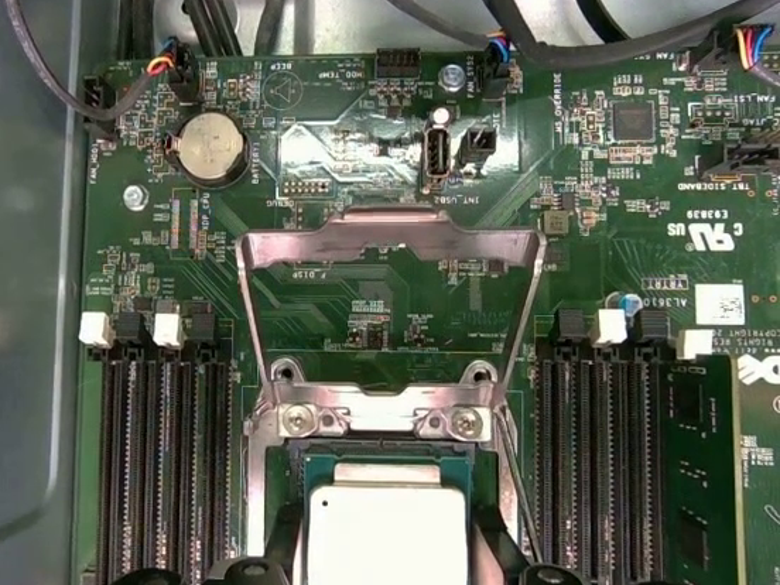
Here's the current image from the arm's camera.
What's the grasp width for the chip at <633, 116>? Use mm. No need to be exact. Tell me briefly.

12 millimetres

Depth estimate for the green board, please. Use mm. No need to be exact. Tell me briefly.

It's roughly 161 millimetres from the lens.

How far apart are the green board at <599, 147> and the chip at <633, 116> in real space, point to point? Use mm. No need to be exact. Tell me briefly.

Looks like 13 millimetres.

